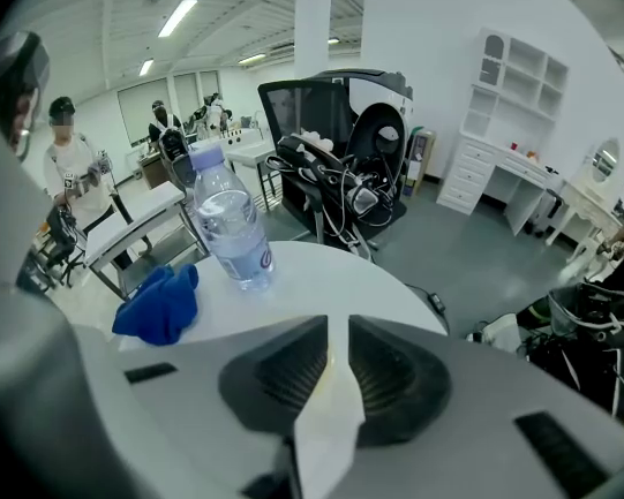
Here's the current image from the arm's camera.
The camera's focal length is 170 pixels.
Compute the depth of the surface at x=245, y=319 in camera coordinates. approx. 230 millimeters
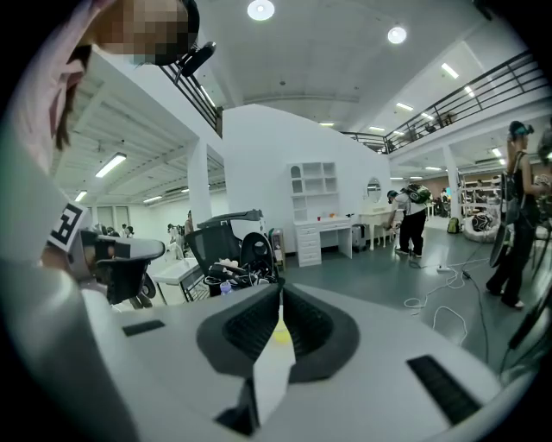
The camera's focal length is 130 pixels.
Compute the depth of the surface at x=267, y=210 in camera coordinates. approx. 2591 millimeters
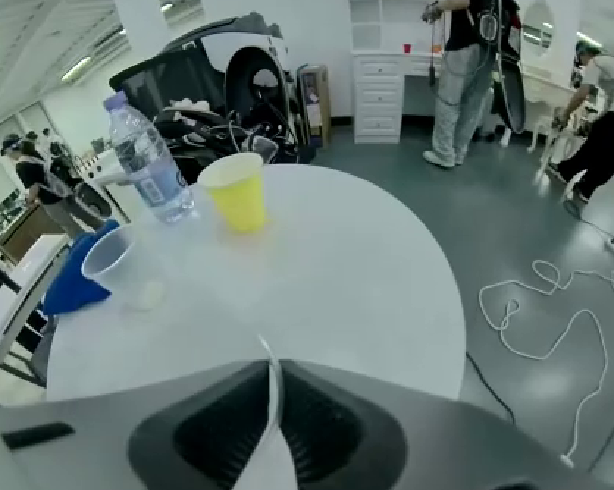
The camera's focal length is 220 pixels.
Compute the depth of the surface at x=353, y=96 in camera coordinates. approx. 1705 millimeters
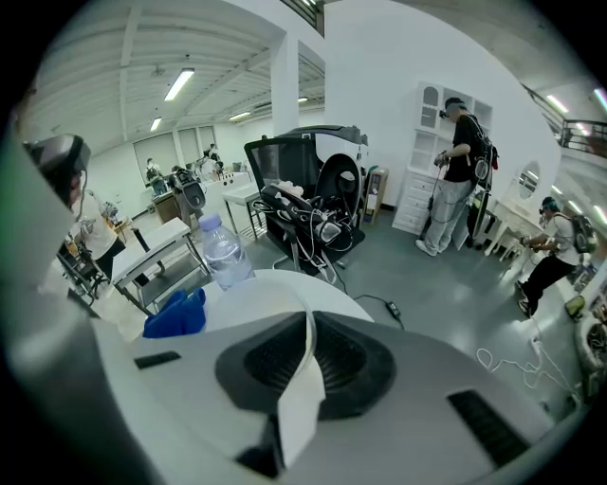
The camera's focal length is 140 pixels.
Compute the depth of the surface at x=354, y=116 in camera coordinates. approx. 1590 millimeters
